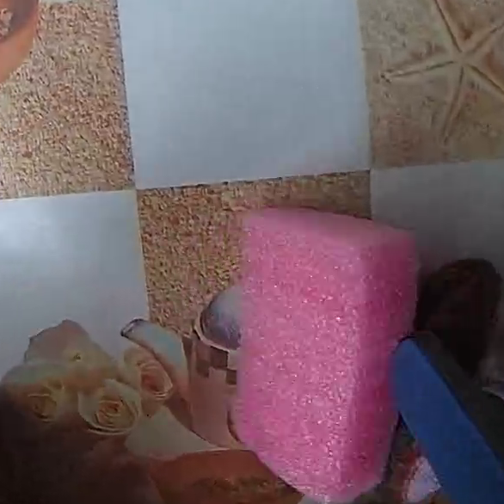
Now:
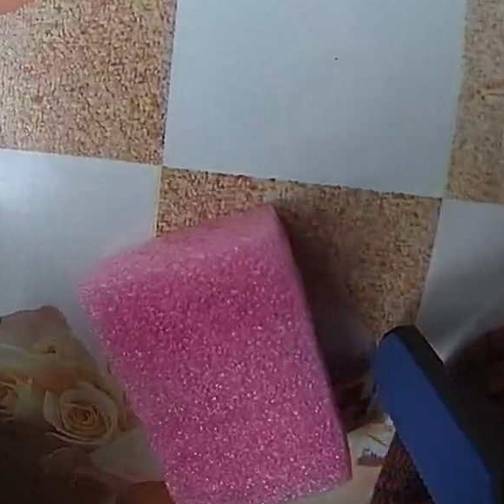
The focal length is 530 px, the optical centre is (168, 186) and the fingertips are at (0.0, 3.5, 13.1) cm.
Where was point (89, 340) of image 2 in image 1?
[105, 342]
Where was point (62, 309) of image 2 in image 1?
[78, 320]
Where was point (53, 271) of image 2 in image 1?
[64, 291]
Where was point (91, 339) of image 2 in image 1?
[107, 341]
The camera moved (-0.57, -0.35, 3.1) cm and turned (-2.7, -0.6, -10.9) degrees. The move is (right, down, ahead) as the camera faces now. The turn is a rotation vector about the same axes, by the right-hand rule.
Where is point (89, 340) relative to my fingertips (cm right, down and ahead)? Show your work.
Same point in image 1: (105, 342)
Lens distortion: small
With the camera's turn undone = (105, 342) rotated by (2.7, 0.6, 10.9) degrees = (86, 301)
Shift in y = 301 - 340 = -39 px
Pixels from centre = 301 - 186 = 115 px
Depth = (focal length * move down - pixels from centre * move ahead) / shift = (530 * (-0.35) - 115 * 3.1) / (-39) = (-185.5 - 356.5) / (-39) = -542 / (-39) = 13.9 cm
Right of the camera ~ -2.2 cm
Down from the camera ~ 4.2 cm
Offset = (right, down, depth) - fingertips = (-2.2, 4.2, 13.9) - (0.0, 3.5, 13.1) = (-2.2, 0.7, 0.8) cm
If I closed now, would that point be between the fingertips? maybe
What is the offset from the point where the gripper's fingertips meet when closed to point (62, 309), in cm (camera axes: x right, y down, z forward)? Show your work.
Same point in image 1: (78, 320)
Lens distortion: small
With the camera's turn undone = (78, 320) rotated by (2.7, 0.6, 10.9) degrees = (63, 275)
Shift in y = 275 - 309 = -34 px
Pixels from centre = 275 - 186 = 89 px
Depth = (focal length * move down - pixels from centre * move ahead) / shift = (530 * (-0.35) - 89 * 3.1) / (-34) = (-185.5 - 275.9) / (-34) = -461.4 / (-34) = 13.6 cm
Right of the camera ~ -2.8 cm
Down from the camera ~ 3.3 cm
Offset = (right, down, depth) - fingertips = (-2.8, 3.3, 13.6) - (0.0, 3.5, 13.1) = (-2.8, -0.2, 0.5) cm
If I closed now, would that point be between the fingertips? maybe
